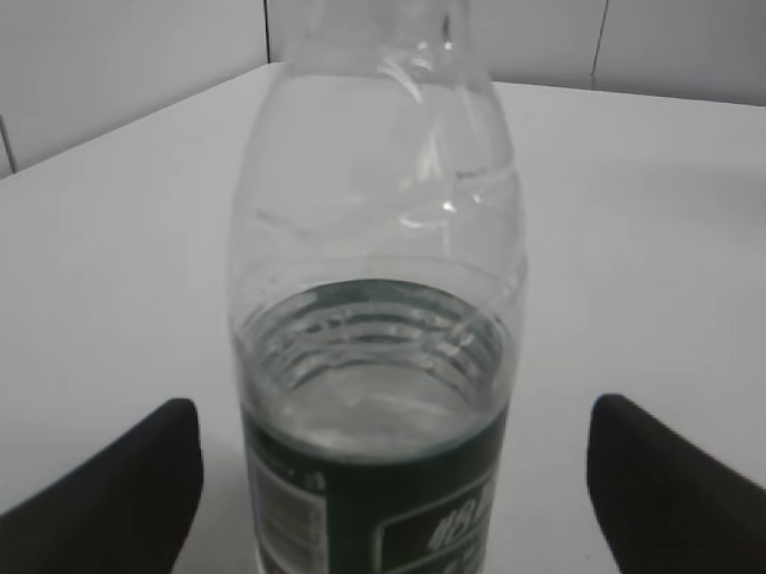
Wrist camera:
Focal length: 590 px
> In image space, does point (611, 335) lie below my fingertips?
No.
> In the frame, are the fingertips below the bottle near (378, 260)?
Yes.
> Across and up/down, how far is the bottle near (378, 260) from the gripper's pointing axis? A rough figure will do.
It's 0.01 metres to the left and 0.03 metres down.
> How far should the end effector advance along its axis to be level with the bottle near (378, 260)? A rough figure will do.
Still 0.19 metres.
